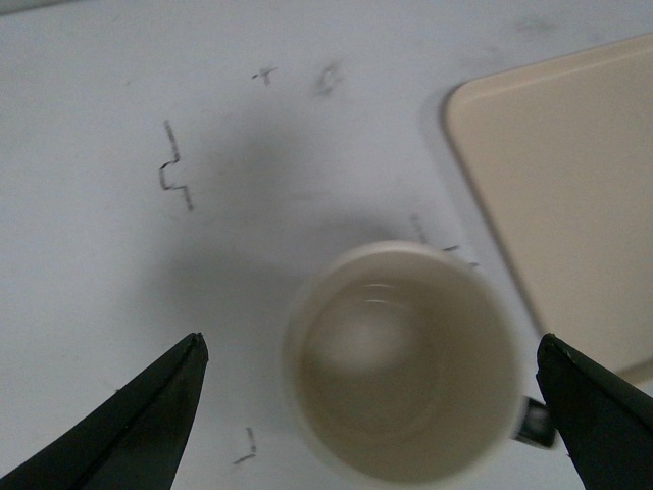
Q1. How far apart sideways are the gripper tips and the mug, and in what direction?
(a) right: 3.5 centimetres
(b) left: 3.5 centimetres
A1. a

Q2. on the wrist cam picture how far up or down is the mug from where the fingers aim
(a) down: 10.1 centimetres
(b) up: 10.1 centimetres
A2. a

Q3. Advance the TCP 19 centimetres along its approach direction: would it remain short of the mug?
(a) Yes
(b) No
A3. b

